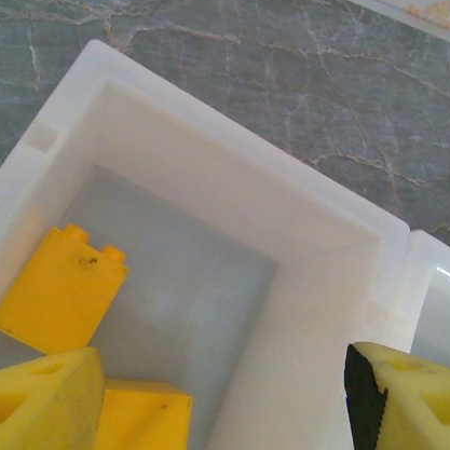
Operator: From the camera's view, to which side is the yellow-orange lego located at 56,302 displaced from the gripper, right or left?
1. left 2. right
Robot: 1
Operator: If the yellow-orange lego located at 56,302 must end up exactly halfway across the photo, which way does it travel, left or right?
1. left 2. right
Robot: 2
